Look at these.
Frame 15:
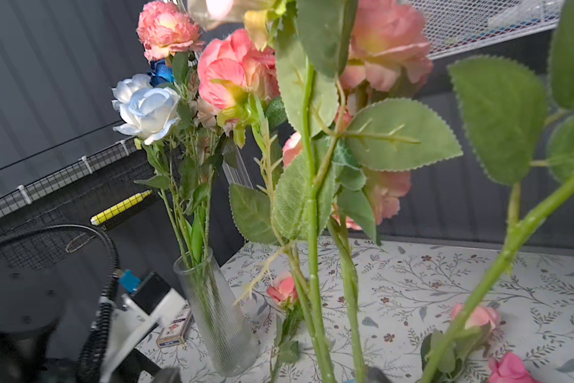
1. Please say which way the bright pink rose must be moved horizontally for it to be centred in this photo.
Left.
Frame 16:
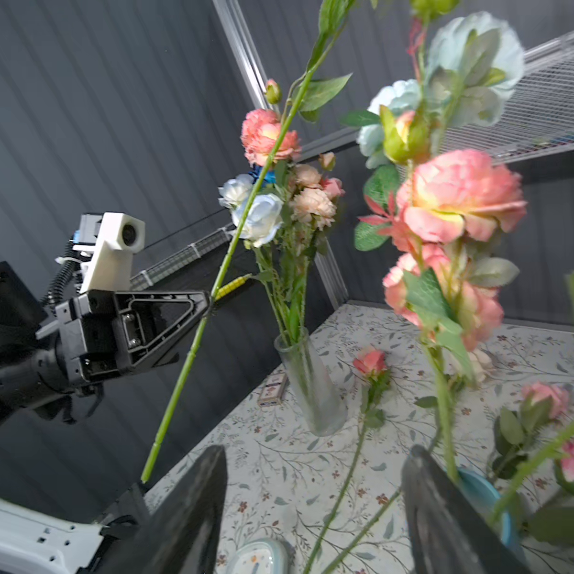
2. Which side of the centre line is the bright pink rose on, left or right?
Right.
